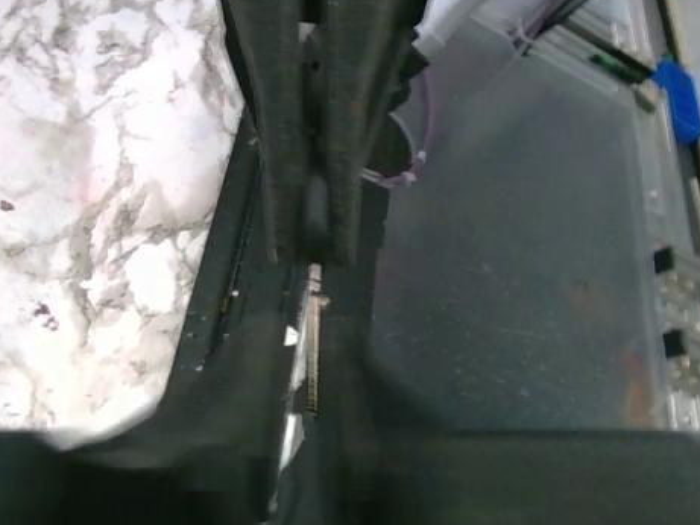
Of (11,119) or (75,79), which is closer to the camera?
(11,119)

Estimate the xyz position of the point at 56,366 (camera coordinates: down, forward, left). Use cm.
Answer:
(6.8, 38.2, 19.2)

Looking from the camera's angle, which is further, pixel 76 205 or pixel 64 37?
pixel 64 37

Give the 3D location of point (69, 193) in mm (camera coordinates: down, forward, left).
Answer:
(-51, 427, 206)

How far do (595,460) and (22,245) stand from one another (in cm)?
43.6

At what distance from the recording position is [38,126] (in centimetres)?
43.4

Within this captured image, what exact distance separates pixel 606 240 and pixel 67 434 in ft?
2.009

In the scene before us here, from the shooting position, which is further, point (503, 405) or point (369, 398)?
point (503, 405)

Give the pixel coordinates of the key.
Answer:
(315, 342)

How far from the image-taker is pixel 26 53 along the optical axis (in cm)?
45.0

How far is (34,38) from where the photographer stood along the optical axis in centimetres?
45.7

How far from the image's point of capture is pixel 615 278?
70.1cm

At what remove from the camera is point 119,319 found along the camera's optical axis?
413 millimetres

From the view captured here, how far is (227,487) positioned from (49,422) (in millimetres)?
337

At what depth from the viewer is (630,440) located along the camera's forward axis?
0.035m

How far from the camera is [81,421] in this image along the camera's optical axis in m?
0.378

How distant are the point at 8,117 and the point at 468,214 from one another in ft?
1.393

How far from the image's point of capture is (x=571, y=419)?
1.917 feet
